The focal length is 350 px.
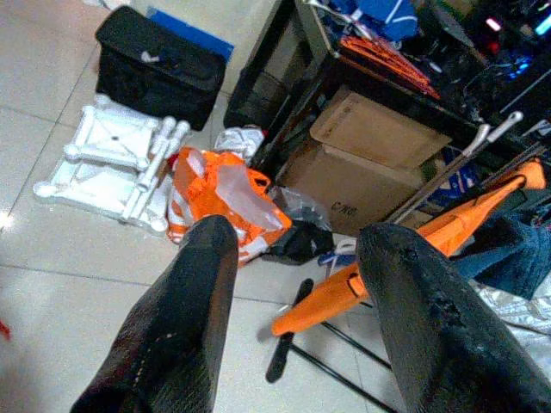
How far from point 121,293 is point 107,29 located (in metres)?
0.915

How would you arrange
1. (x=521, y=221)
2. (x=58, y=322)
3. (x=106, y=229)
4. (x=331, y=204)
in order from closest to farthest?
(x=521, y=221), (x=58, y=322), (x=106, y=229), (x=331, y=204)

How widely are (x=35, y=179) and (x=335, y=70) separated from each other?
0.891m

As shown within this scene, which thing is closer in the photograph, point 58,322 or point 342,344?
point 58,322

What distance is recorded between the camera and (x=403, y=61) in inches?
39.05

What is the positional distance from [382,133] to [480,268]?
1.994ft

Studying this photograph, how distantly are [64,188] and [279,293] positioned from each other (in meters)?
0.708

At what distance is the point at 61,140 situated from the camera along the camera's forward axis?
1.107 m

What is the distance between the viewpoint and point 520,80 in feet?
3.283

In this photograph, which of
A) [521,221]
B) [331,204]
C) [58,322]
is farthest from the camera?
[331,204]

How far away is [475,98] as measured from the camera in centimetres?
109.1

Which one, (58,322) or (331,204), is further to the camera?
(331,204)

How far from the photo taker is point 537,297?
648 millimetres

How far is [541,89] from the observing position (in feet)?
3.245

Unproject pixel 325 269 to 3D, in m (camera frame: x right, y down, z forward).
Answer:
(0.189, 0.251, 1.264)

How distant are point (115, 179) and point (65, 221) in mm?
186

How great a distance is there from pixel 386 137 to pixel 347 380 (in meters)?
0.758

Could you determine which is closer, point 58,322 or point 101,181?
point 58,322

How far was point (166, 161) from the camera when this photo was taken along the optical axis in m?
1.141

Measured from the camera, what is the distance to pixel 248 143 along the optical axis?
123.0cm

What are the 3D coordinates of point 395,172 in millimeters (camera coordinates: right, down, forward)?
(419, -98, 1191)

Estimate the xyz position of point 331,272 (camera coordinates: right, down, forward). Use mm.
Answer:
(204, 255, 1238)

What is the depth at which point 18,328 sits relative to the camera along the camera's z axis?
0.777m
